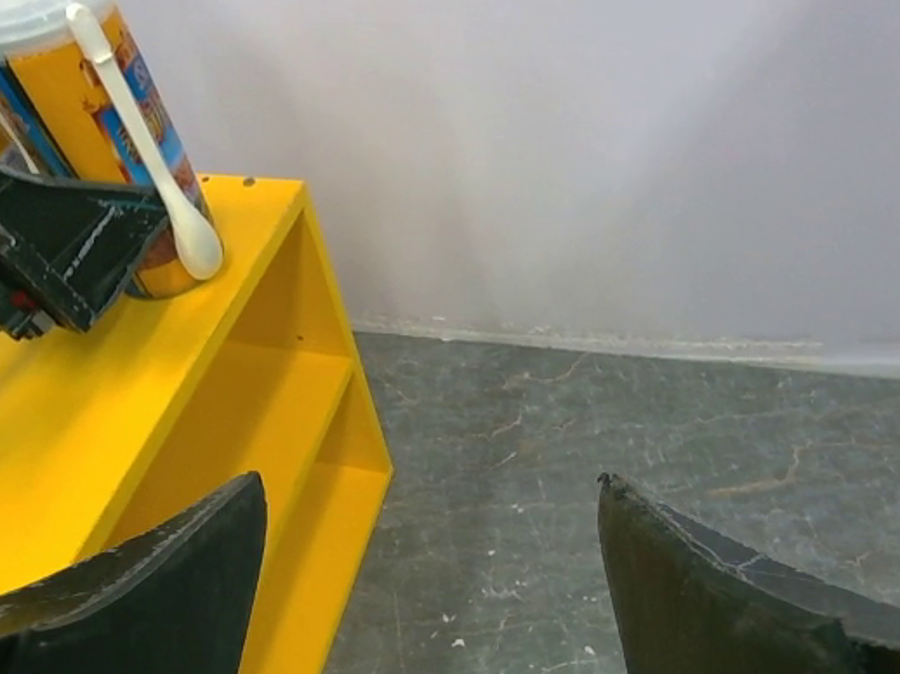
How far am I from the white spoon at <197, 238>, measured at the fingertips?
About 0.256 m.

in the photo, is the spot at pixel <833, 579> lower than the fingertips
Yes.

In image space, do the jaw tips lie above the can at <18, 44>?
No.

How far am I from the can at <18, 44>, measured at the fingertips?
About 0.260 m.

